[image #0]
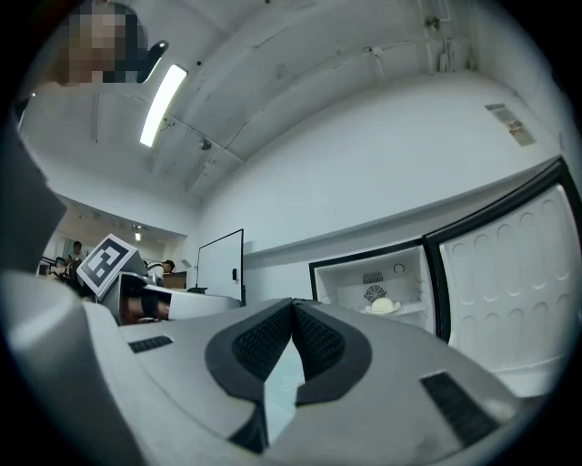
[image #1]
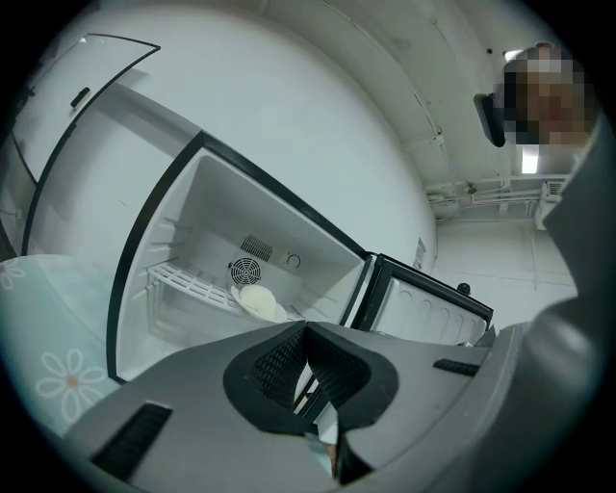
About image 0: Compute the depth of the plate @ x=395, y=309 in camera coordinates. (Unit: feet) 1.1 ft
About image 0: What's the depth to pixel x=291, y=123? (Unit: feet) 5.0 ft
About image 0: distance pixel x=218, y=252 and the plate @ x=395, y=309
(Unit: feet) 5.6 ft
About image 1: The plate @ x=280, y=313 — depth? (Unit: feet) 0.9 ft
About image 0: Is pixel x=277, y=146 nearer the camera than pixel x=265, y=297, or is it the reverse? pixel x=265, y=297
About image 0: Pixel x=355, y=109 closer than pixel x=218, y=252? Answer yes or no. yes
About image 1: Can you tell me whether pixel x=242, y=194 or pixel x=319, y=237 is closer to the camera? pixel x=242, y=194
